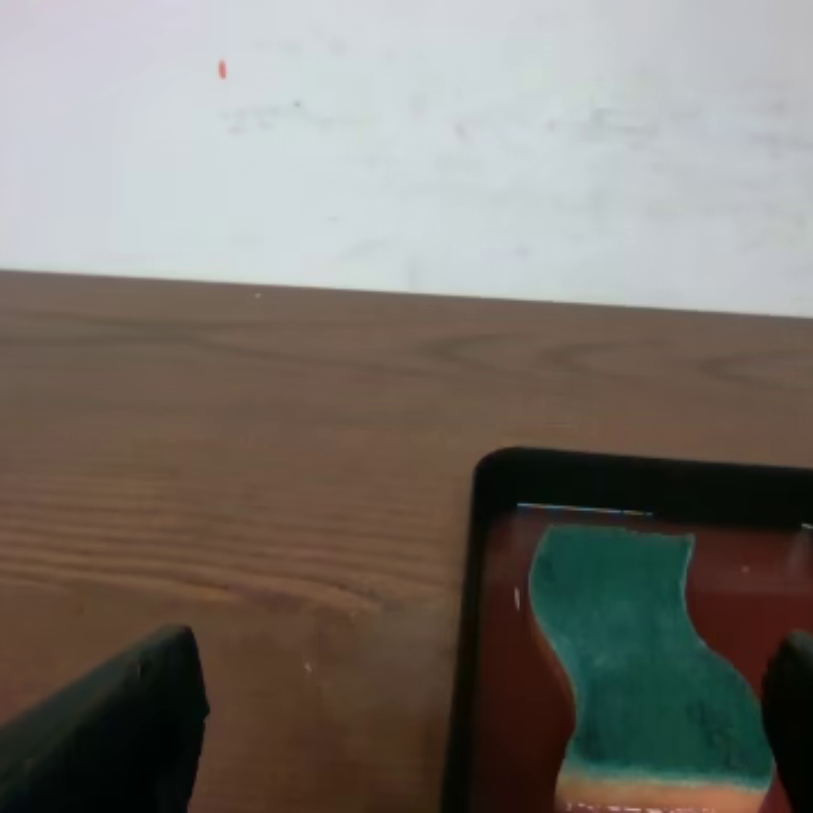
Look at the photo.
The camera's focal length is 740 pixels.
Find the gripper displacement, left-right and up-down in the camera view, that aligns it with the green sponge.
=> right by 59 millimetres / down by 130 millimetres
Please estimate how far the green sponge lies ahead of the gripper tips along its pointing axis.
=> approximately 91 millimetres
